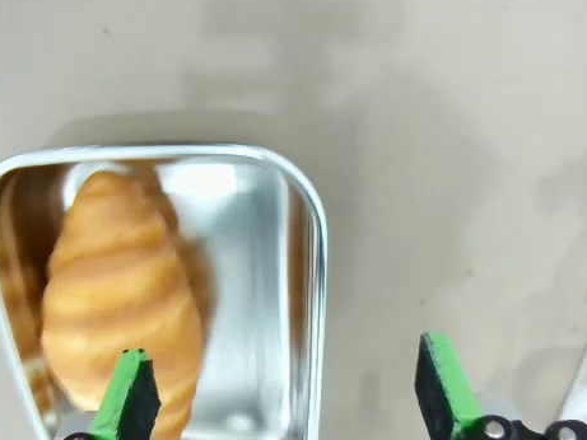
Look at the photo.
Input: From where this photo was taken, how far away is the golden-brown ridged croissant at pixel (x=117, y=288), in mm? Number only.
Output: 166
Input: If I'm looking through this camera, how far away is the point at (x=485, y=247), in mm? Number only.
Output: 205
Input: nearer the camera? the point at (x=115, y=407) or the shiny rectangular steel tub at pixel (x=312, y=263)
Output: point at (x=115, y=407)
